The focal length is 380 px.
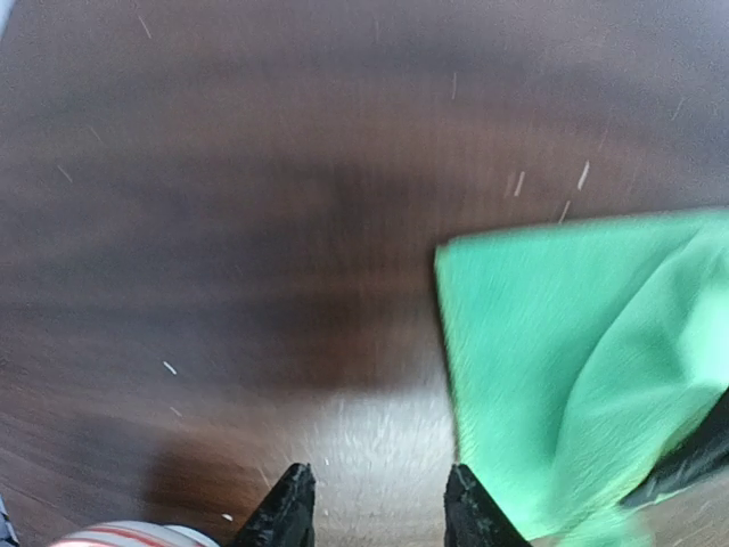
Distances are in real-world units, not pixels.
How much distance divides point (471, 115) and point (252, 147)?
100mm

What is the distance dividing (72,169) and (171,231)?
3.07 inches

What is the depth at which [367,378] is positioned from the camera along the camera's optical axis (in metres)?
0.161

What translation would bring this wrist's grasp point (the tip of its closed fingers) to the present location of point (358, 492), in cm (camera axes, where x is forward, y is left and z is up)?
(7.0, 0.9, -4.5)

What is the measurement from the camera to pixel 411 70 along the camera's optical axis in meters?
0.158

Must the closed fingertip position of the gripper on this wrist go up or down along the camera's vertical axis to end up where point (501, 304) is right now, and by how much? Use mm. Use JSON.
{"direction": "up", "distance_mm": 45}

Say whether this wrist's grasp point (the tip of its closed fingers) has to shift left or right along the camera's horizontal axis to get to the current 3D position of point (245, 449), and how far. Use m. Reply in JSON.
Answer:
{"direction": "left", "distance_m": 0.061}

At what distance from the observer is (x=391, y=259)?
0.160 m

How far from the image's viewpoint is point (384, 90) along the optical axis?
15.8cm

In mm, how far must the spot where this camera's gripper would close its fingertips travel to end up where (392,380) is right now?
70

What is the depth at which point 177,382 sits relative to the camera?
0.159 meters

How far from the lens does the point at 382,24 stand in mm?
157

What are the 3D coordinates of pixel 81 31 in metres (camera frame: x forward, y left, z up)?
(0.152, 0.179, 0.155)

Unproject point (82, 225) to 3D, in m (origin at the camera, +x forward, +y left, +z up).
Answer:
(0.156, 0.149, 0.031)

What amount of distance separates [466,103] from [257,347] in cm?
14.4

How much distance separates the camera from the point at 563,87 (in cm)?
16.0

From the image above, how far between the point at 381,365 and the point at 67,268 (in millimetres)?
168

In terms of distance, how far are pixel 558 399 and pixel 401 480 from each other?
82mm

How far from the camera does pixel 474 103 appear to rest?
0.159 m

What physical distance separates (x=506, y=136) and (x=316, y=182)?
0.089 m

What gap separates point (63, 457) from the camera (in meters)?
0.158

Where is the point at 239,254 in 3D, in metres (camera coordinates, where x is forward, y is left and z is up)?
(0.159, 0.058, 0.013)
